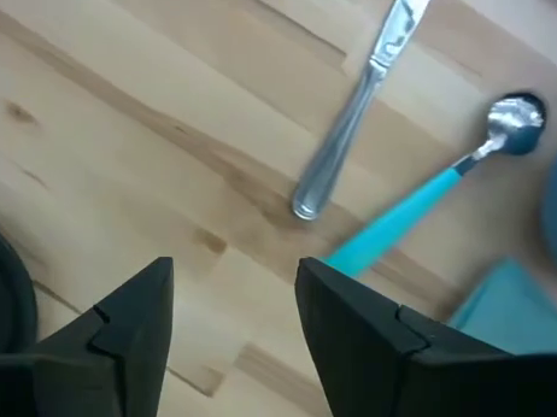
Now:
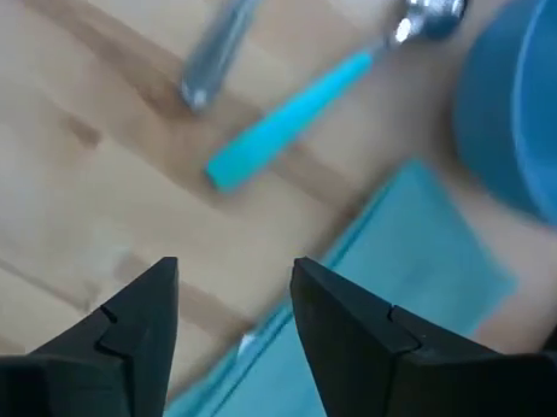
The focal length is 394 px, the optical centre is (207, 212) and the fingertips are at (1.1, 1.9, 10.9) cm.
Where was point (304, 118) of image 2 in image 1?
[403, 227]
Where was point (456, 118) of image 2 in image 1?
[545, 220]
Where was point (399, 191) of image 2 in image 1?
[494, 286]
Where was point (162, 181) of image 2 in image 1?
[276, 281]
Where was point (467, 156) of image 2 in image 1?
out of view
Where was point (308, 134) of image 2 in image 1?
[404, 240]
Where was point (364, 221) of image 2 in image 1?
[463, 317]
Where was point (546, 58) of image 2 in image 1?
out of view
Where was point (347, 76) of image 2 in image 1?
[440, 187]
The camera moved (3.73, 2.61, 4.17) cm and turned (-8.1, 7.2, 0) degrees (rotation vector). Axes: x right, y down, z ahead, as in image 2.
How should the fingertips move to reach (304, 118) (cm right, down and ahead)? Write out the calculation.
In image 1: (403, 227)
Lens distortion: small
With the camera's turn undone = (403, 227) rotated by (8.1, -7.2, 0) degrees = (345, 172)
Disparity in y = 172 - 118 = 54 px
Pixels from centre = 172 - 212 = -40 px
Depth = (focal length * move down - pixels from centre * move ahead) / disparity = (394 * 2.61 - (-40) * 4.17) / 54 = (1028.34 - (-166.8)) / 54 = 1195.14 / 54 = 22.1 cm
Right of the camera = (x - centre x) * depth / focal length = (304 - 207) * 22.1 / 394 = 5.4 cm
Down from the camera = (y - centre y) * depth / focal length = (118 - 212) * 22.1 / 394 = -5.3 cm
From the fingertips = (right, down, depth) - fingertips = (5.4, -5.3, 22.1) - (1.1, 1.9, 10.9) = (4.3, -7.2, 11.2) cm
Between the fingers? no
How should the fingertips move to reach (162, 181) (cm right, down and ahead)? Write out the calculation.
In image 1: (276, 281)
Lens distortion: small
With the camera's turn undone = (276, 281) rotated by (8.1, -7.2, 0) degrees = (225, 224)
Disparity in x = 225 - 162 = 63 px
Pixels from centre = 225 - 207 = 18 px
Depth = (focal length * move right - pixels from centre * move ahead) / disparity = (394 * 3.73 - 18 * 4.17) / 63 = (1469.62 - 75.06) / 63 = 1394.56 / 63 = 22.1 cm
Right of the camera = (x - centre x) * depth / focal length = (162 - 207) * 22.1 / 394 = -2.5 cm
Down from the camera = (y - centre y) * depth / focal length = (181 - 212) * 22.1 / 394 = -1.7 cm
From the fingertips = (right, down, depth) - fingertips = (-2.5, -1.7, 22.1) - (1.1, 1.9, 10.9) = (-3.6, -3.6, 11.2) cm
Between the fingers? no
